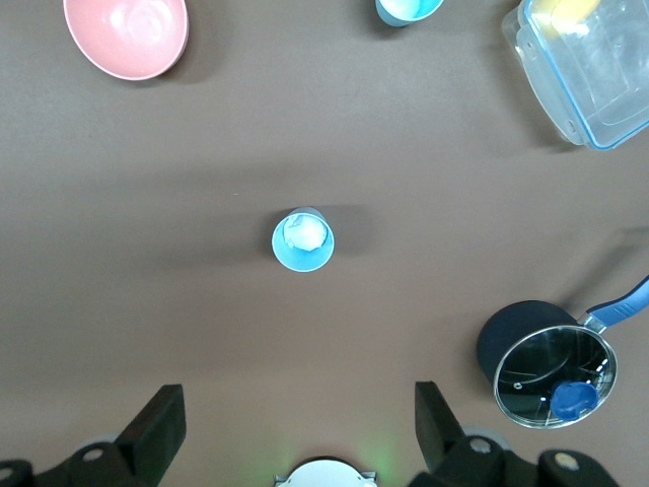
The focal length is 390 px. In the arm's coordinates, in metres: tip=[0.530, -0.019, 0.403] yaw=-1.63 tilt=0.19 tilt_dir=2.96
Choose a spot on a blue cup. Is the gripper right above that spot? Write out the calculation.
Blue cup: pixel (302, 237)
Going straight down, the gripper lands at: (322, 199)
Error right in the image ≈ -0.028 m
Error up in the image ≈ -0.049 m
Image right, in the arm's axes = (cos(yaw), sin(yaw)) = (cos(-1.63), sin(-1.63)) = (-0.059, -0.998)
Image up, in the arm's axes = (-sin(yaw), cos(yaw)) = (0.998, -0.059)
Move = error right * image right + error up * image up = -0.028 * (-0.059, -0.998) + (-0.049) * (0.998, -0.059) = (-0.047, 0.031) m
Goal = tip + move = (0.530, -0.019) + (-0.047, 0.031) = (0.483, 0.012) m
Length of the move = sqrt((-0.047)^2 + 0.031^2) = 0.056 m
Lined up (within 0.02 m)? 0.056 >= 0.02, so no
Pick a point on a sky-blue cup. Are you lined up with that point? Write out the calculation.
Sky-blue cup: pixel (296, 259)
Going straight down, the gripper lands at: (322, 199)
Error right in the image ≈ -0.035 m
Error up in the image ≈ -0.071 m
Image right, in the arm's axes = (cos(yaw), sin(yaw)) = (cos(-1.63), sin(-1.63)) = (-0.059, -0.998)
Image up, in the arm's axes = (-sin(yaw), cos(yaw)) = (0.998, -0.059)
Move = error right * image right + error up * image up = -0.035 * (-0.059, -0.998) + (-0.071) * (0.998, -0.059) = (-0.069, 0.039) m
Goal = tip + move = (0.530, -0.019) + (-0.069, 0.039) = (0.461, 0.020) m
Length of the move = sqrt((-0.069)^2 + 0.039^2) = 0.079 m
Lined up (within 0.02 m)? 0.079 >= 0.02, so no
